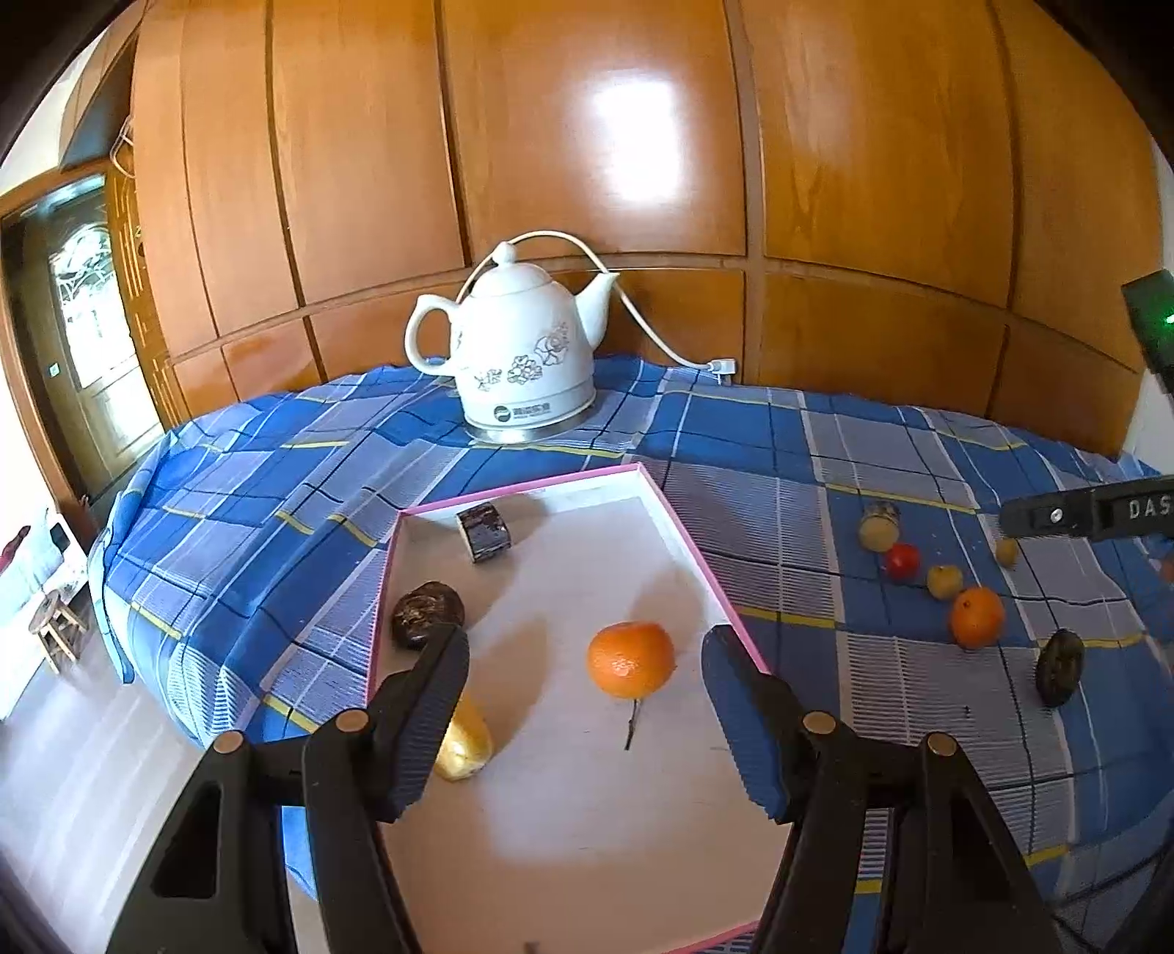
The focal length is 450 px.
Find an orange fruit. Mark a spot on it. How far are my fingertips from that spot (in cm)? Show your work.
Where the fingertips would meet: pixel (582, 629), depth ≈ 13.1 cm
Orange fruit: pixel (629, 657), depth ≈ 19.4 cm
Forward = object depth − fingertip depth = 19.4 − 13.1 = 6.3 cm
Right of the fingertips ≈ 2.1 cm
Down from the fingertips ≈ 3.0 cm
Straight-line distance = √(forward² + right² + down²) = √(6.3² + 2.1² + 3.0²) = 7.3 cm
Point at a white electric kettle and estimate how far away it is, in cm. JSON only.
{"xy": [523, 339], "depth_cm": 39.3}
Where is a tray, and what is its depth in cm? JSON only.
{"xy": [577, 842], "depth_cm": 15.4}
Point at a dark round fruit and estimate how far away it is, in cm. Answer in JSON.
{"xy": [434, 604], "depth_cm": 24.3}
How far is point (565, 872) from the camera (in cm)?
14.3
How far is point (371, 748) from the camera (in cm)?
6.7
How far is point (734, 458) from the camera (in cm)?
38.6
